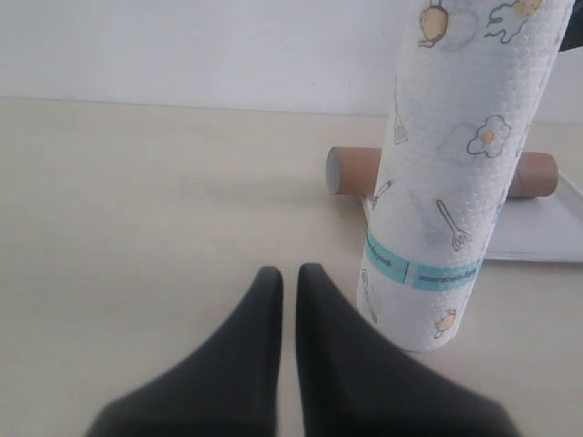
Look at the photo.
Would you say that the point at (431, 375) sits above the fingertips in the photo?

No.

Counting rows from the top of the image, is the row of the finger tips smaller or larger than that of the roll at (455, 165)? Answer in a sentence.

The row number is larger for the finger tips.

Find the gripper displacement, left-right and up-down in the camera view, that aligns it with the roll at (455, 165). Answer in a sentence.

In the plane perpendicular to the gripper's axis, the tool must move to align with the roll at (455, 165) by 89 mm to the right and 2 mm up.

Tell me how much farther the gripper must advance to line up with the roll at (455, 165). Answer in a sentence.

Projected onto the approach axis, the distance from the fingertips to the roll at (455, 165) comes to 137 mm.

